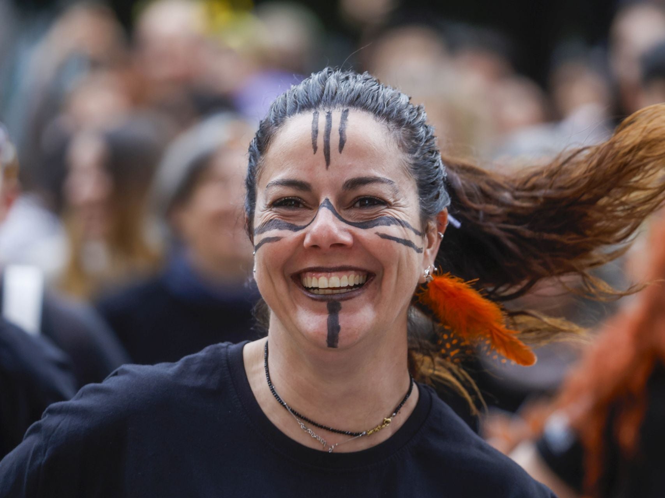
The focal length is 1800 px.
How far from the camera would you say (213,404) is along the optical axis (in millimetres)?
4366

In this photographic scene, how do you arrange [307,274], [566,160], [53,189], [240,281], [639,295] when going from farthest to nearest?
[53,189], [240,281], [639,295], [566,160], [307,274]

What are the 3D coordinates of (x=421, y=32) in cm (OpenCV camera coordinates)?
(73, -178, 1475)

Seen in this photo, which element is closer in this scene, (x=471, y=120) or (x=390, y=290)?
(x=390, y=290)

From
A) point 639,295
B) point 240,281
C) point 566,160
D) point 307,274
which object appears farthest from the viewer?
point 240,281

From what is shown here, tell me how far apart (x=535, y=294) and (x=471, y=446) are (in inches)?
44.7

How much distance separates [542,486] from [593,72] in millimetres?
10110

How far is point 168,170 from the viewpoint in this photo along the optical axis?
374 inches

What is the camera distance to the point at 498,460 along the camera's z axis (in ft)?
15.0

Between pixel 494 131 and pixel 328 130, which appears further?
pixel 494 131

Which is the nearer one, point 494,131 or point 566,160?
point 566,160

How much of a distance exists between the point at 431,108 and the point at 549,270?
153 inches

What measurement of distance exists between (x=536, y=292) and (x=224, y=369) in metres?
1.71

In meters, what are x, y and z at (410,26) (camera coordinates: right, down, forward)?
(0.66, -1.88, 15.13)

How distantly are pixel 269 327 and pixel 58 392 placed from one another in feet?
2.76

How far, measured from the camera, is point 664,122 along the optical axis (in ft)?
16.9

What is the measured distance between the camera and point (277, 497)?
4.11m

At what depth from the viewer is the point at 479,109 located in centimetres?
956

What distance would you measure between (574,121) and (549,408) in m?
4.77

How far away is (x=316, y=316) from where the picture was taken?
14.1 feet

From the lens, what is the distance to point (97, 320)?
716 cm

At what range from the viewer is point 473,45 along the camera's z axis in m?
15.9

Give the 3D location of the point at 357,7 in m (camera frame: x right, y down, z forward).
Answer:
(0.25, -2.35, 17.49)
